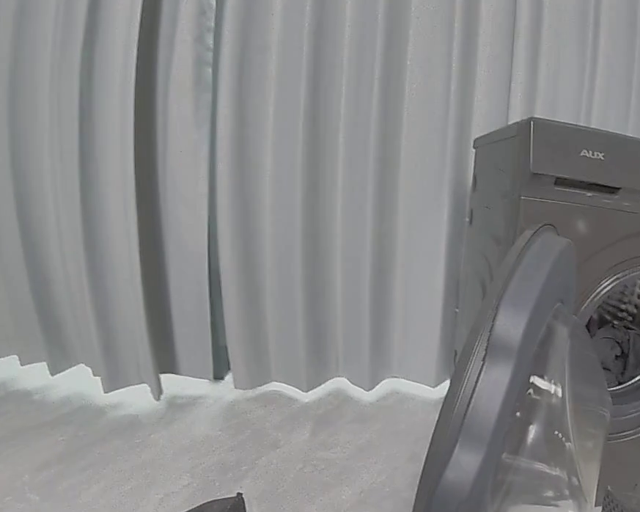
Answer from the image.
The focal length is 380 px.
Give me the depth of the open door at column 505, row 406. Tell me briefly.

Looking through the camera, the open door at column 505, row 406 is about 24.7 centimeters away.

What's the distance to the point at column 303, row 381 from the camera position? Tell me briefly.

The z-distance from the camera to the point at column 303, row 381 is 126.6 centimeters.

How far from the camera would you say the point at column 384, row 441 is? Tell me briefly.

Looking through the camera, the point at column 384, row 441 is about 101.0 centimeters away.

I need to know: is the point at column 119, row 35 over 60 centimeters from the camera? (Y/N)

Y

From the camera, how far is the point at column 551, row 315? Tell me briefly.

The depth of the point at column 551, row 315 is 30.6 centimeters.

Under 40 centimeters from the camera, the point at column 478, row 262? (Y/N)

N

